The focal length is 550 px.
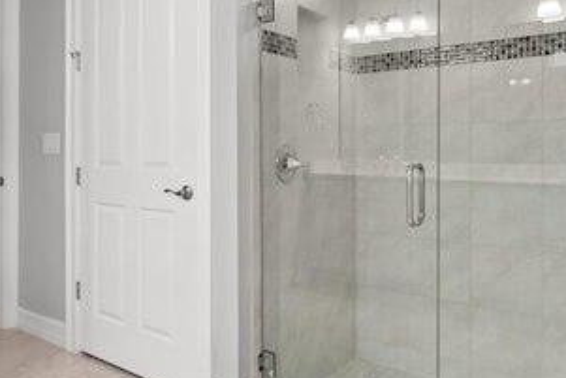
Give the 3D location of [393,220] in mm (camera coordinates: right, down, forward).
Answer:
(411, 117, 2247)

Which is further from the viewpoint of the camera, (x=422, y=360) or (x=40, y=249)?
(x=40, y=249)

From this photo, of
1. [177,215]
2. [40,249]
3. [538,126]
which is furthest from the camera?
[40,249]

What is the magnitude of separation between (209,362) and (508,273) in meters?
1.18

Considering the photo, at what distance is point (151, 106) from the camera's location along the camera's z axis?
2463mm

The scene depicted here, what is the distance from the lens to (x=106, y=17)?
2614 millimetres

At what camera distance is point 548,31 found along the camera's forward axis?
1.97m

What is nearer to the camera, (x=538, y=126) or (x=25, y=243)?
(x=538, y=126)

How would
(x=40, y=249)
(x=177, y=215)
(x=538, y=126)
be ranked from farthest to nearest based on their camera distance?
1. (x=40, y=249)
2. (x=177, y=215)
3. (x=538, y=126)

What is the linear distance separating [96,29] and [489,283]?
2.09 meters

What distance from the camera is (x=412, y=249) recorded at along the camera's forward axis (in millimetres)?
2215

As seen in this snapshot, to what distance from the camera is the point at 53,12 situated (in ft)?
9.27

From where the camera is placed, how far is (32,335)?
120 inches

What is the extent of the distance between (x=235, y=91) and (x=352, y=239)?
784 millimetres

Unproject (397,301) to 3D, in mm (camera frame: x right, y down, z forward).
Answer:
(429, 435, 2295)

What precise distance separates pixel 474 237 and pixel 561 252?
0.26 metres

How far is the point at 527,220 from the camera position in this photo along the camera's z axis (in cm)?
205

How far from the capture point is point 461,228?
2096 mm

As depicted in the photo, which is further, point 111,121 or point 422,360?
point 111,121

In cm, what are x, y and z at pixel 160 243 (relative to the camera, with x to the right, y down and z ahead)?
(-57, 25, 248)

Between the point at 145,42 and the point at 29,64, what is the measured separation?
99cm

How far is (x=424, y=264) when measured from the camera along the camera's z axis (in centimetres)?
220

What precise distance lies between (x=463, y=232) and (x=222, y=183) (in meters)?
0.91
